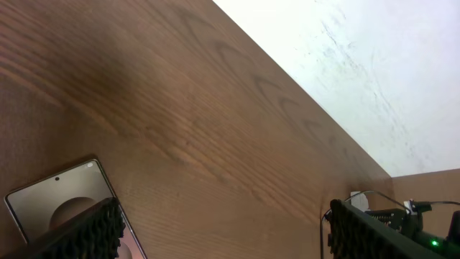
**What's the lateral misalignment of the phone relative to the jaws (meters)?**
0.173 metres left

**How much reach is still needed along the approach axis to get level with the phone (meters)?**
roughly 0.091 metres

